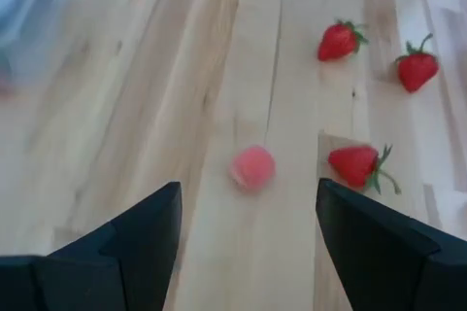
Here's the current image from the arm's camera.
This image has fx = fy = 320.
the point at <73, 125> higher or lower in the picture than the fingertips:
higher
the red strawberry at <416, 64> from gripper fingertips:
260 mm
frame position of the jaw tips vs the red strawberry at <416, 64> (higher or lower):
lower
